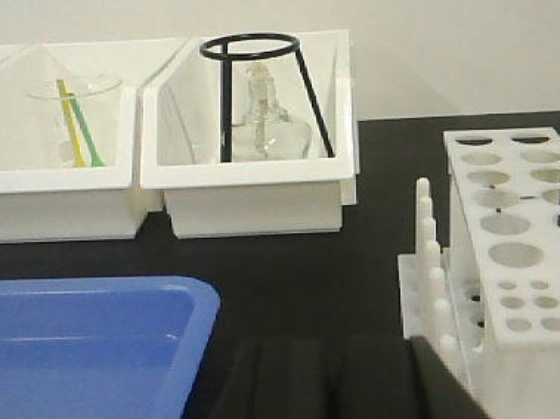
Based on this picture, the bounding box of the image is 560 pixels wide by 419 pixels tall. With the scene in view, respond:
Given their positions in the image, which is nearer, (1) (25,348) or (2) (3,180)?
(1) (25,348)

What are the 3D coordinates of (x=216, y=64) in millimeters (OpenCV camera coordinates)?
(-61, -140, 699)

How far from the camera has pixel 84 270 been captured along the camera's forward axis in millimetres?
538

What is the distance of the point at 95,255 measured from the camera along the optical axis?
21.95 inches

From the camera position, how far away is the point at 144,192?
582 mm

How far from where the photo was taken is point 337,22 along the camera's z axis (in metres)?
0.76

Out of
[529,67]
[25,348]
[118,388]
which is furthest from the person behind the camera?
[529,67]

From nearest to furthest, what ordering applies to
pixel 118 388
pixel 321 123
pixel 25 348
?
pixel 118 388 → pixel 25 348 → pixel 321 123

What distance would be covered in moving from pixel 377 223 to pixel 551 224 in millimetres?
233

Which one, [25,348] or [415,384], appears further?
[25,348]

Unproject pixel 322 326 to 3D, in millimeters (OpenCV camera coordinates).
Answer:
(26, 72, 444)

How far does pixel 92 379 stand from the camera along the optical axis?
0.42m

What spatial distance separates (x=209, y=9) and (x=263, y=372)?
27.90 inches

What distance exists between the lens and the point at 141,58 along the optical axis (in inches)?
28.54

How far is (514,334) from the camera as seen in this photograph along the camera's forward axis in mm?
264

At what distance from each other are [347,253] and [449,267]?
0.08m

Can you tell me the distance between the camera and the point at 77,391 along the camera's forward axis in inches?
16.10

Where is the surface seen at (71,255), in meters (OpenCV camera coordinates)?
(-0.157, 0.035, 0.561)

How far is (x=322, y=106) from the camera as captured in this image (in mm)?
697

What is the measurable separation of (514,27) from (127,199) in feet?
1.44

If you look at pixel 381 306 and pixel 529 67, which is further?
pixel 529 67

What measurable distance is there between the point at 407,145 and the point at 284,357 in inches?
24.64

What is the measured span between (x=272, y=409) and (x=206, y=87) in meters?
0.62
